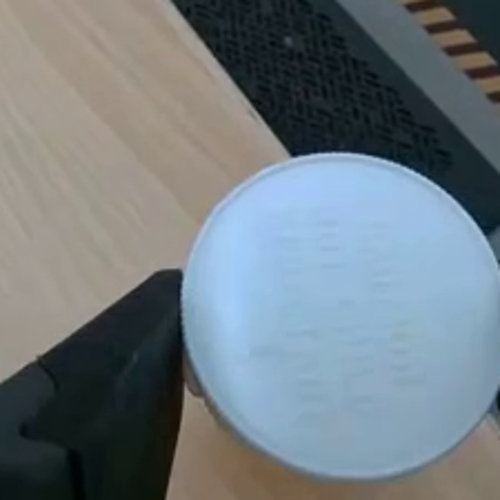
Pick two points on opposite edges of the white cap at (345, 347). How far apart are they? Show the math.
Actual size ≈ 4.3 cm
Edge pixels: (345, 154), (345, 478)
Size in pixels = 478 - 154 = 324 px
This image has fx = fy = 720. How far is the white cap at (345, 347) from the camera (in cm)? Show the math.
Depth = focal length · actual size / size in pixels = 720 · 4.3 / 324 = 9.6 cm
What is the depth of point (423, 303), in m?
0.094
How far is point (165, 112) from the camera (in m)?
0.190
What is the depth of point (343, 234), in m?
0.098
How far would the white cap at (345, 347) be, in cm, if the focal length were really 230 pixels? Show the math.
Depth = focal length · actual size / size in pixels = 230 · 4.3 / 324 = 3.1 cm
